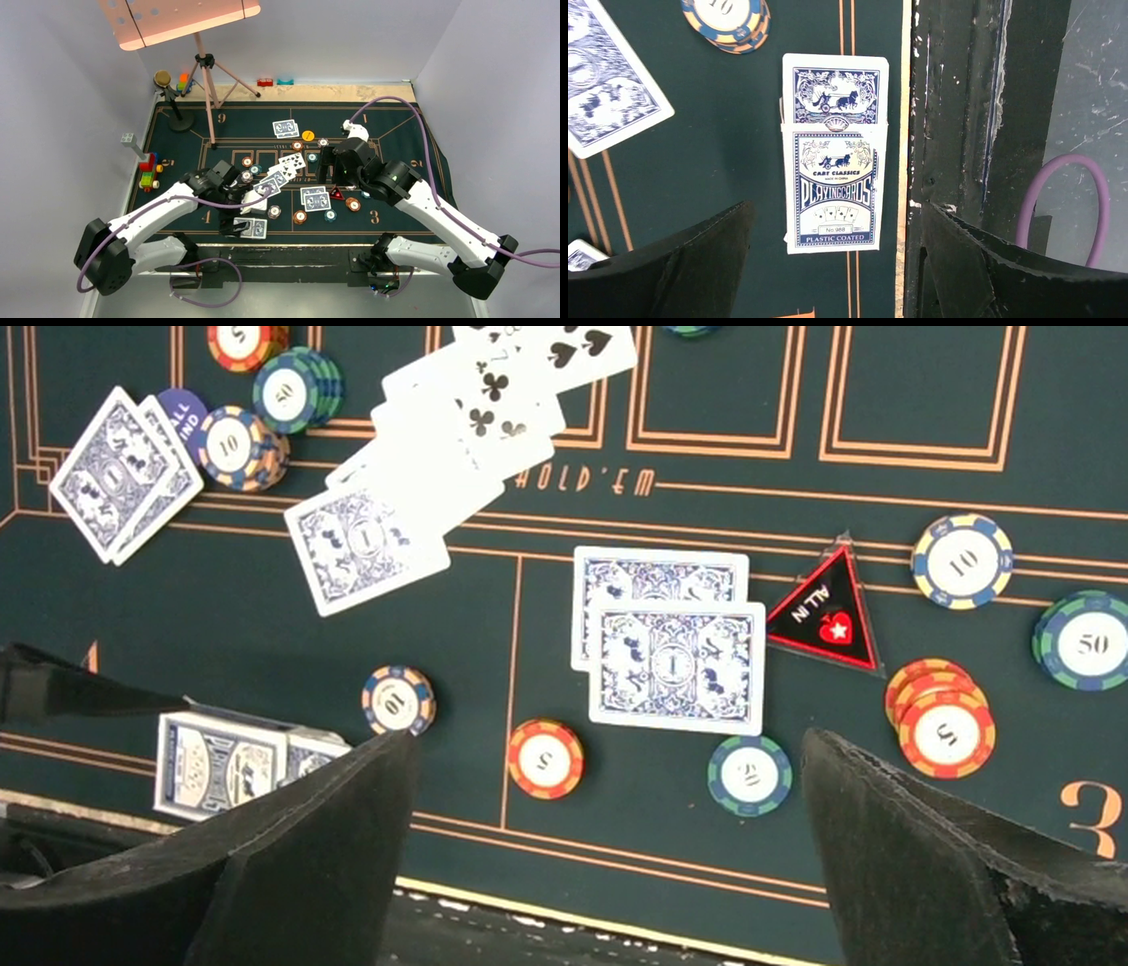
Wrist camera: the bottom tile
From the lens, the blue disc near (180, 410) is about 16 inches away.
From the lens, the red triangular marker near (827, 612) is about 12 inches away.
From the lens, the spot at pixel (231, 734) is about 16 inches away.
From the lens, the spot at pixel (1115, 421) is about 11 inches away.
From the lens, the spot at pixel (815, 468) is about 12 inches away.
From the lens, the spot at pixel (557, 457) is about 14 inches away.
